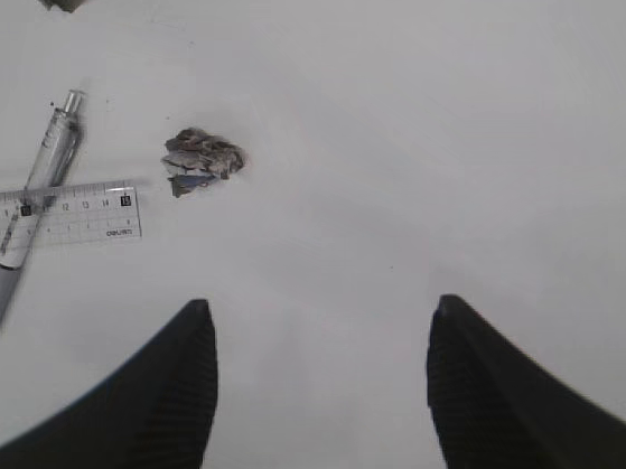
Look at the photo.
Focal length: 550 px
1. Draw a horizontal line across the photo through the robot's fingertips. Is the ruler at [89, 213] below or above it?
Above
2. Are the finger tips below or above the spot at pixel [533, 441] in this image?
Above
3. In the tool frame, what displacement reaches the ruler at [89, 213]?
11.2 cm left; 4.8 cm down; 15.2 cm forward
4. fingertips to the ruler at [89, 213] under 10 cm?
No
